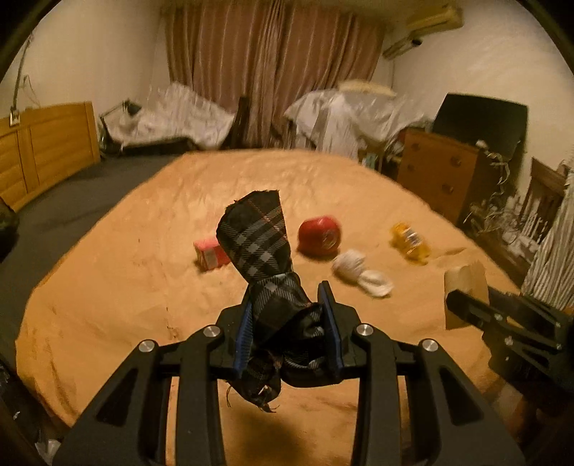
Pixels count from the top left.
<question>How far is the spot at pixel 390,167 from me, looking through this camera (meters)?</question>
<answer>It's roughly 1.80 metres from the lens.</answer>
<question>Work out how far the spot at pixel 447,214 is from the camera's viewpoint. (in meters)</question>
<answer>Close to 1.13 metres.</answer>
<question>distance from camera to the spot at pixel 417,267 (meters)?</question>
<answer>Maybe 0.38 metres.</answer>
<question>distance camera the spot at pixel 397,310
(in meters)</question>
<answer>0.29 metres from the camera.</answer>
<question>How far into the scene is the spot at pixel 203,118, counting from the camera (meters)?</question>
<answer>Looks like 1.77 metres.</answer>
<question>Estimate the camera's range to the spot at pixel 215,154. (in meters)</question>
<answer>1.20 metres.</answer>
<question>How much distance lies between the spot at pixel 203,118 and the spot at pixel 235,146, point to point (meters)?</question>
<answer>It's about 0.45 metres.</answer>
